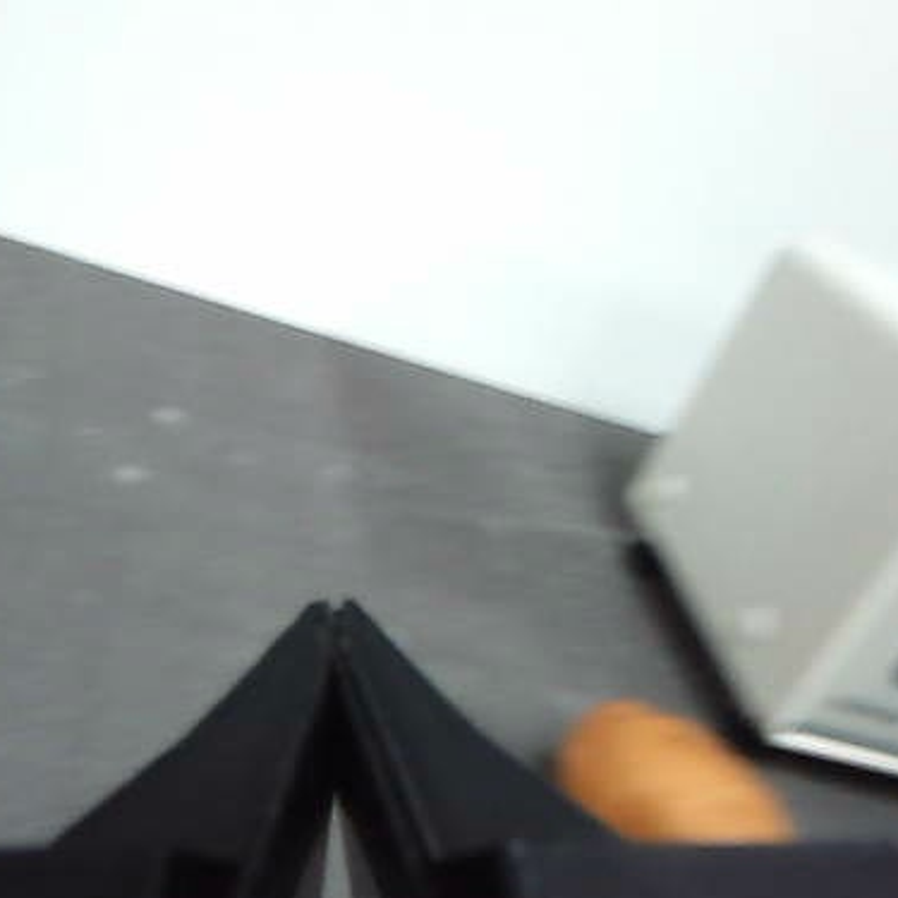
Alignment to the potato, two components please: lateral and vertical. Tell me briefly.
Jog 12.3 cm to the right and 19.2 cm down.

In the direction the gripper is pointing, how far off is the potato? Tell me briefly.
About 22.2 cm along the axis.

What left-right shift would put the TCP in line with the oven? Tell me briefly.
22.9 cm to the right.

